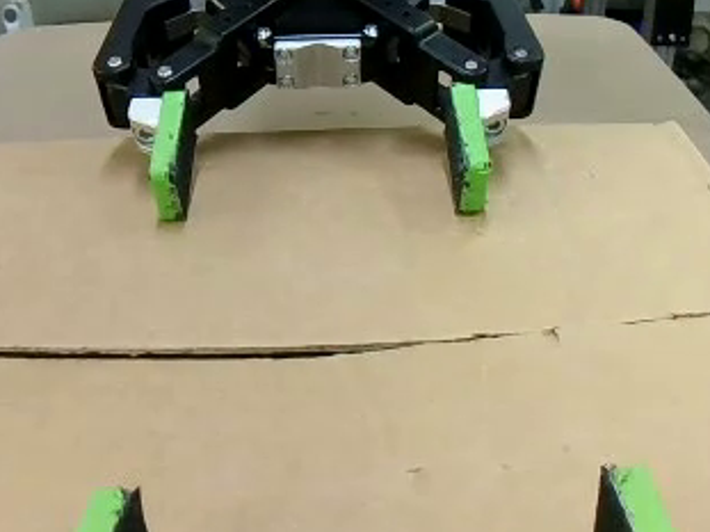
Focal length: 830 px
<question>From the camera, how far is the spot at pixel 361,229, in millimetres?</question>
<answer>279</answer>
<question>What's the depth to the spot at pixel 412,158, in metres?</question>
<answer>0.314</answer>
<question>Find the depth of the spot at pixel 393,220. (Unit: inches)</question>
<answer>11.1</answer>
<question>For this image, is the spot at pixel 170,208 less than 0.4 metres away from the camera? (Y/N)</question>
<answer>Y.</answer>
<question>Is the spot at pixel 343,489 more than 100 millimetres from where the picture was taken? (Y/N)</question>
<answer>Y.</answer>
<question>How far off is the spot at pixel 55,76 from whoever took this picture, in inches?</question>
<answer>24.0</answer>
